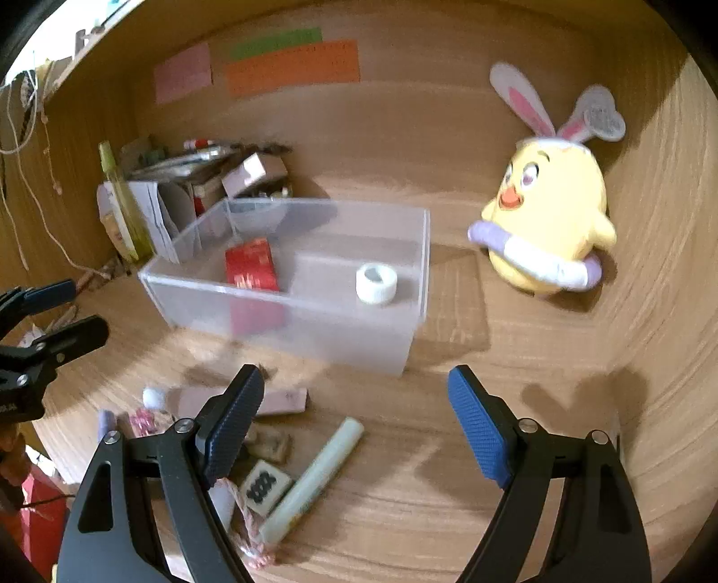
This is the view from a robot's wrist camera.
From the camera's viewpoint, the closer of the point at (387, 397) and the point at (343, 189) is the point at (387, 397).
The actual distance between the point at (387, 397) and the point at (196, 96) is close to 52.3 cm.
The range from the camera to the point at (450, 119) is 28.9 cm.
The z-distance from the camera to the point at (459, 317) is 26.3 cm.
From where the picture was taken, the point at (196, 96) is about 31.7 cm away.
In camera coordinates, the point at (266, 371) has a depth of 22.5 cm.
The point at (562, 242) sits 20.1 cm from the camera.
